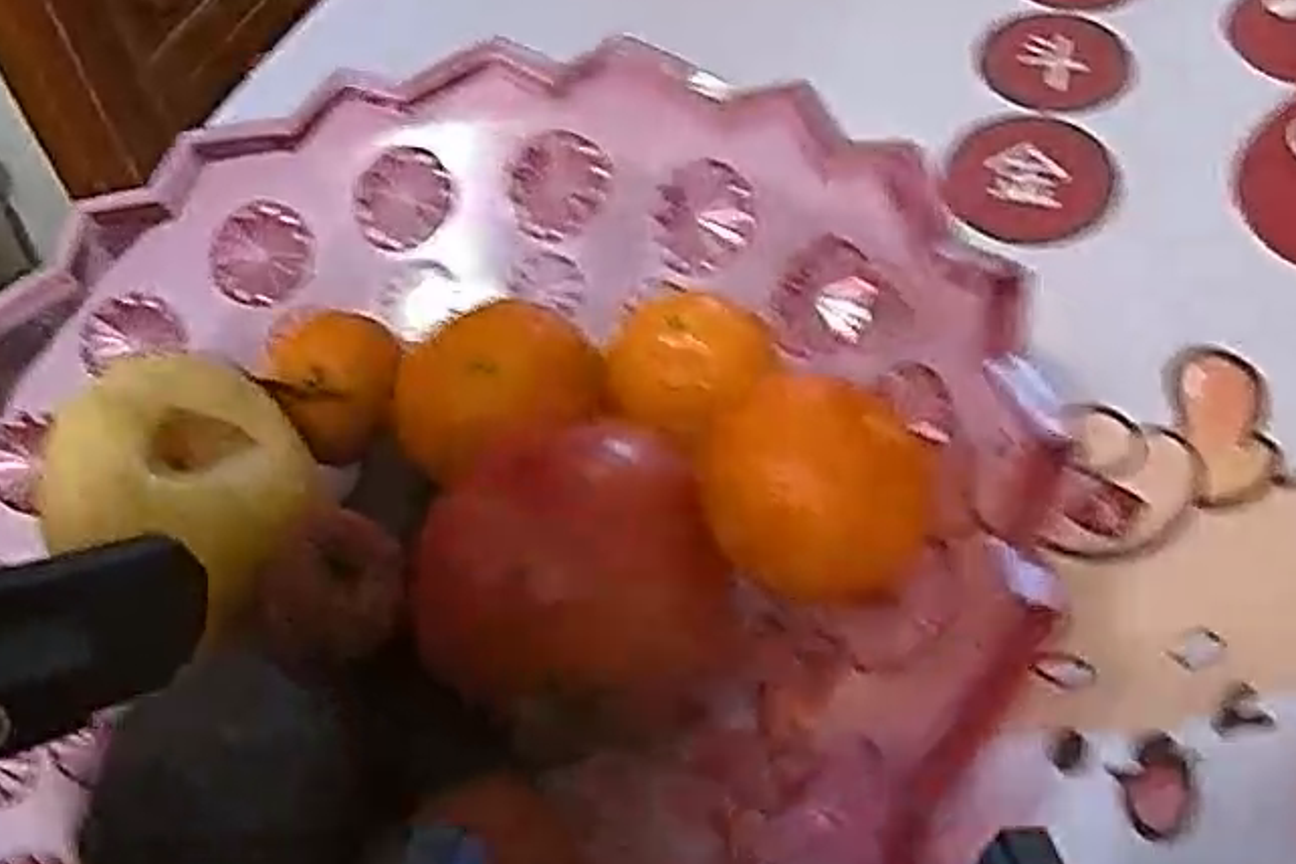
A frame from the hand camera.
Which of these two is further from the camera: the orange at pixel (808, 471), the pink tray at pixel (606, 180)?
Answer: The pink tray sits farther back.
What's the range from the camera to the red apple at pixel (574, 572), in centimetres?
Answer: I'd estimate 22.1 cm.
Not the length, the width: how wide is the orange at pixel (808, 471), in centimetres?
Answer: Roughly 4.1 cm.
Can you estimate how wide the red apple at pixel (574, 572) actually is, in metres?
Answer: About 0.060 m across.
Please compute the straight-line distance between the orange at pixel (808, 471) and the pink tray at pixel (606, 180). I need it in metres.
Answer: roughly 0.134 m
